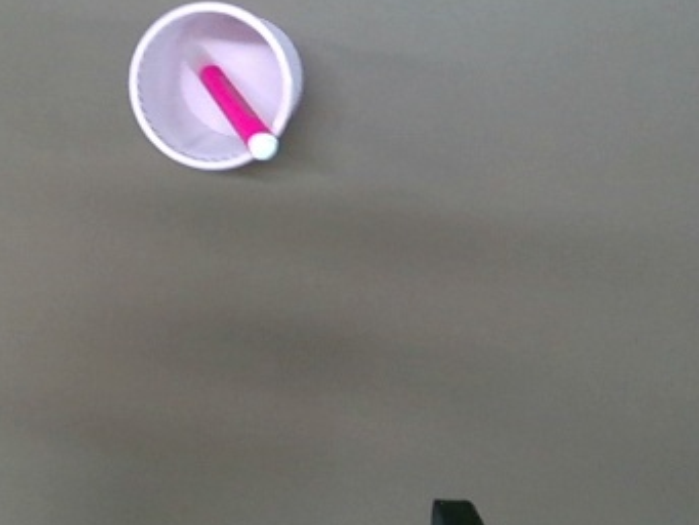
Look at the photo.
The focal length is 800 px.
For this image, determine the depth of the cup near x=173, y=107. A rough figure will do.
19 inches.
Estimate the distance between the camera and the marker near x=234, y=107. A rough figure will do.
17 inches.
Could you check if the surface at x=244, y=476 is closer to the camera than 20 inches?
No.
